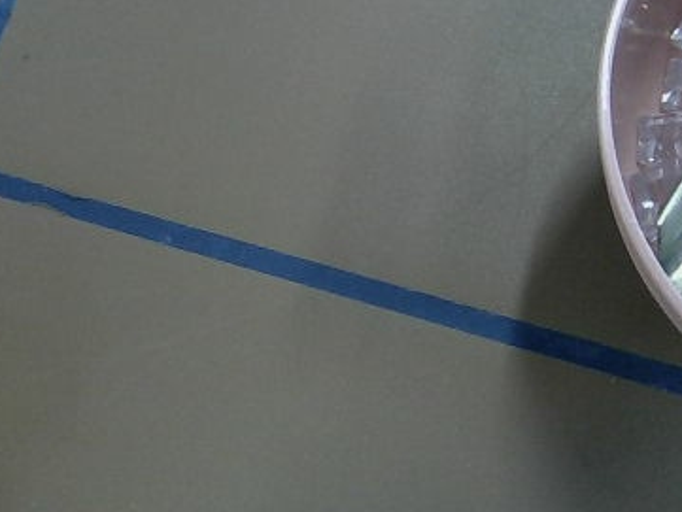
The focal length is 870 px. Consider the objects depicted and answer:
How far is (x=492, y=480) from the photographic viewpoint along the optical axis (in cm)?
32.1

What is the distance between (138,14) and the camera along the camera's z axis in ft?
1.262

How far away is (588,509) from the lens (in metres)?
0.314

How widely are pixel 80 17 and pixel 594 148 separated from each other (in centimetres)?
23.0

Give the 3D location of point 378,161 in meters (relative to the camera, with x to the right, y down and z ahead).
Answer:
(0.015, -0.039, 0.354)

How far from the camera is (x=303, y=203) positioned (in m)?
0.355

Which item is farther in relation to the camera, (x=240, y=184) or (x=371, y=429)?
(x=240, y=184)

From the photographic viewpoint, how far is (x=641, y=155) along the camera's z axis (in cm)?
30.2

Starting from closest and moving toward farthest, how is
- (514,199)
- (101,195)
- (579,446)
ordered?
1. (579,446)
2. (514,199)
3. (101,195)

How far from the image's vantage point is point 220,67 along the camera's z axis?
14.71 inches

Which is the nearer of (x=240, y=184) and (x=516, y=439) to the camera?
(x=516, y=439)

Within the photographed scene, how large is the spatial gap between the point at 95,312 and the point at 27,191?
6.2 centimetres

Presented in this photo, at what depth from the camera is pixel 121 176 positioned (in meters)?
0.368

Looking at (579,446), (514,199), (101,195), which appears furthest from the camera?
(101,195)

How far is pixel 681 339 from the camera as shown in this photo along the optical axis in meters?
0.322

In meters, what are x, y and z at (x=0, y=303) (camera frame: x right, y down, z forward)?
(-0.138, 0.019, 0.364)

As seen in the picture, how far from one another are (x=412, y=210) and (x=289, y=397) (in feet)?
0.286

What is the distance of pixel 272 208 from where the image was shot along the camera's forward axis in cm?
35.6

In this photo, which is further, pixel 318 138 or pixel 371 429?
pixel 318 138

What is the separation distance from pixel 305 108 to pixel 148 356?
11.8cm

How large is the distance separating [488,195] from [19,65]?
8.38 inches

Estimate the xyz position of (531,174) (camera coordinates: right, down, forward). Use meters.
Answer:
(0.076, -0.032, 0.344)

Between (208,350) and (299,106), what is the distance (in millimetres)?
107
